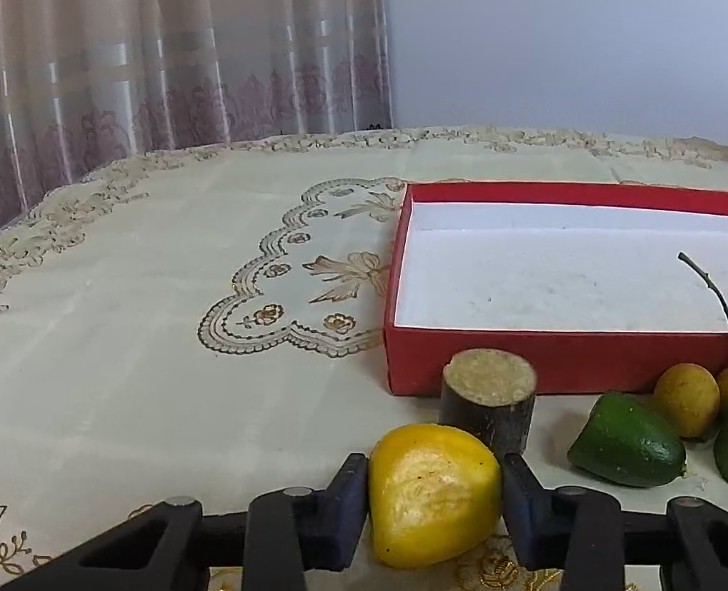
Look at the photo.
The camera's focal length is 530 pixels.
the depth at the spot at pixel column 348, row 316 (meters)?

0.292 m.

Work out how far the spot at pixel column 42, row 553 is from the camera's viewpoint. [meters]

0.161 m.

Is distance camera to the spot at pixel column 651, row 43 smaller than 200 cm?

Yes.

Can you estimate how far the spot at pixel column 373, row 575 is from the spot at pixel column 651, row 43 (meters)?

1.312 m.

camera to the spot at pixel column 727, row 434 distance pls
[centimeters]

16.0 cm.

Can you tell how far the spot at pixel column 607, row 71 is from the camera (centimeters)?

112.1 cm.

